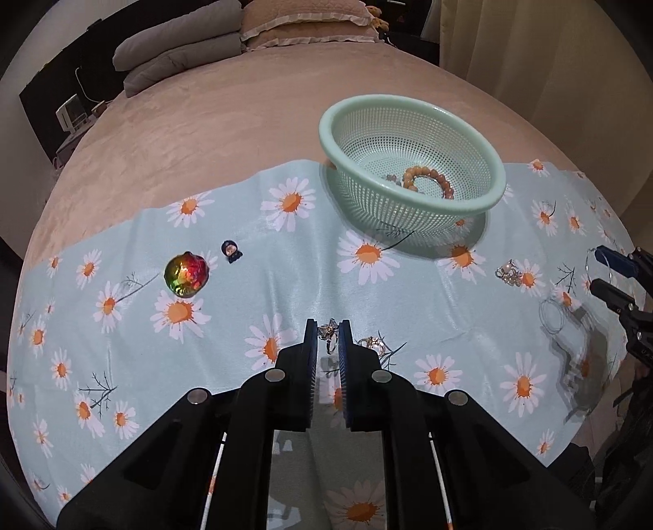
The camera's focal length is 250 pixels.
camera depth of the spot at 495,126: 0.411 meters.
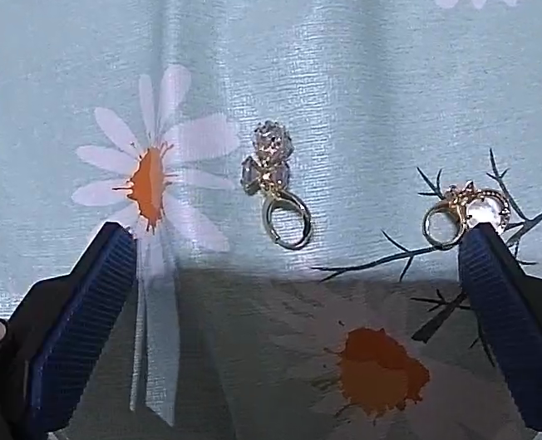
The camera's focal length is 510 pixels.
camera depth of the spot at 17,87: 0.135 meters.
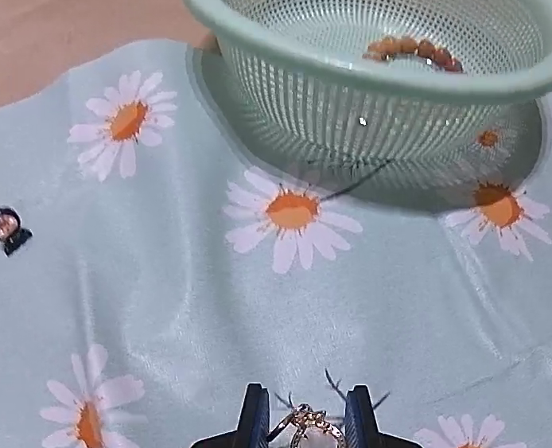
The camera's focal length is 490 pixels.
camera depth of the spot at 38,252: 0.201 meters.
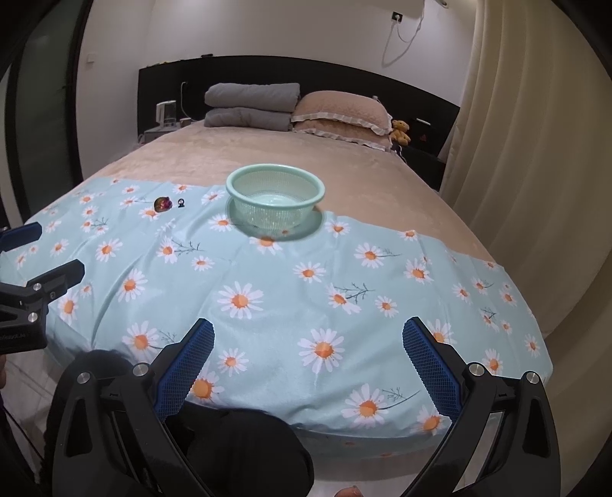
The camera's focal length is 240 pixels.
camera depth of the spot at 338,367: 0.265 meters.
